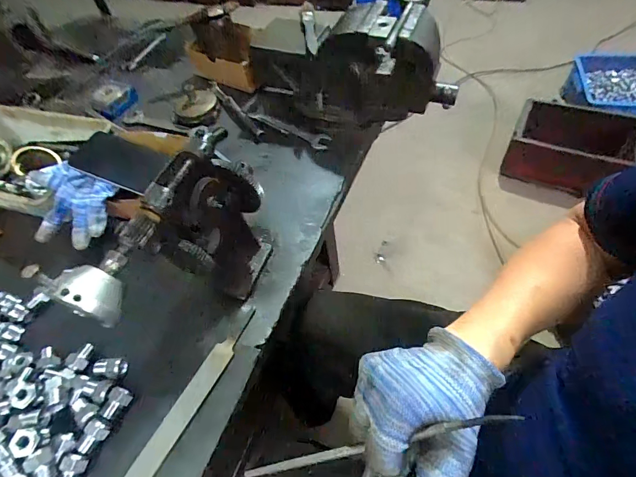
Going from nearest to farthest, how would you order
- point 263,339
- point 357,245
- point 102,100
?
point 263,339 → point 102,100 → point 357,245

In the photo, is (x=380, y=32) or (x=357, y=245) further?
(x=357, y=245)

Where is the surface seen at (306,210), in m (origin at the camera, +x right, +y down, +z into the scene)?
(-0.017, -0.040, 0.528)

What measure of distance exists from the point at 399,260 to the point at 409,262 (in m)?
0.034

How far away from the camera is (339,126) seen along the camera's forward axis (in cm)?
61.1

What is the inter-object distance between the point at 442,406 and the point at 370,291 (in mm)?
989

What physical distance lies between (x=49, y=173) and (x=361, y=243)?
853mm

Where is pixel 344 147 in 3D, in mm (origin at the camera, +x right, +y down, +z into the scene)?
(44, -151, 610)

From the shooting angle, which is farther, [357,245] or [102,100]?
[357,245]

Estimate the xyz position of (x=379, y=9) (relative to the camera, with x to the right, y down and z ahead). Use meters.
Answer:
(0.086, -0.320, 0.511)

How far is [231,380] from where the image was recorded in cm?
39.3

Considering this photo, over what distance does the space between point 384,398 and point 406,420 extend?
0.017 metres

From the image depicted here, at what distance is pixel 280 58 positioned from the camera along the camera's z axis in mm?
589

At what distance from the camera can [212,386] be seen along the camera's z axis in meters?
0.387

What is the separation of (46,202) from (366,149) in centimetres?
47.8

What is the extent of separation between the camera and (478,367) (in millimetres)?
259

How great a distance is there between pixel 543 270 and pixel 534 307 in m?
0.046

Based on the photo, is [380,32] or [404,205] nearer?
[380,32]

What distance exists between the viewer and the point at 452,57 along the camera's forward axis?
175.8cm

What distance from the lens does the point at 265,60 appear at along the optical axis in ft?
2.004

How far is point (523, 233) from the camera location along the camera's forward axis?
1.229m

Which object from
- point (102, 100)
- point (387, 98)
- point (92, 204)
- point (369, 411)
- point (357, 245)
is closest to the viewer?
point (369, 411)

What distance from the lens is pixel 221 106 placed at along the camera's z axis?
2.135 ft
